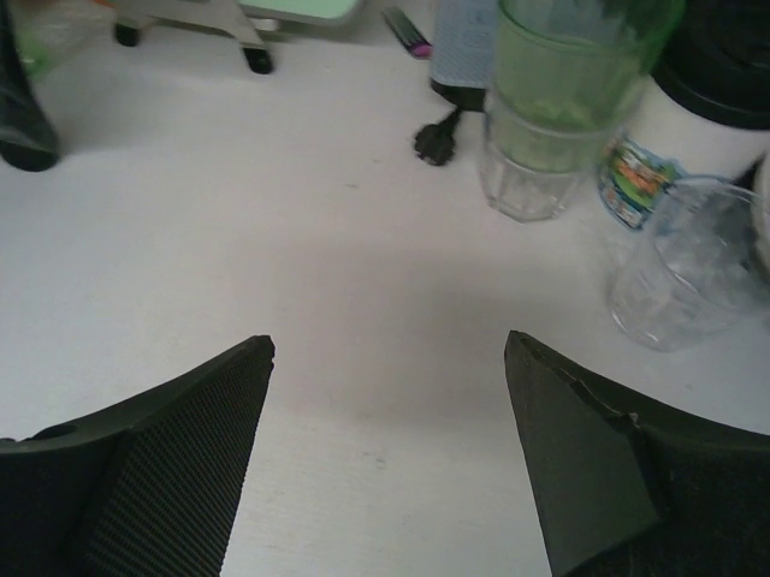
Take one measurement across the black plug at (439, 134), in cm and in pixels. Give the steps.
Real span ≈ 2.3 cm
Opposite edges: (420, 130), (452, 137)
Apparent span = √((452 − 420)² + (137 − 130)²) = 33 px
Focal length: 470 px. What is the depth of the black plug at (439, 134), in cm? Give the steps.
Distance from the camera = focal length × real span ÷ apparent span = 470 × 2.3 ÷ 33 = 32.8 cm
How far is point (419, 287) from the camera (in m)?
0.300
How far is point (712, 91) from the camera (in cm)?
21.8
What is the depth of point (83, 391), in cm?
27.5
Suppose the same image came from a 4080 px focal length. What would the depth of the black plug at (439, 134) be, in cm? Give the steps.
Distance from the camera = focal length × real span ÷ apparent span = 4080 × 2.3 ÷ 33 = 284.4 cm
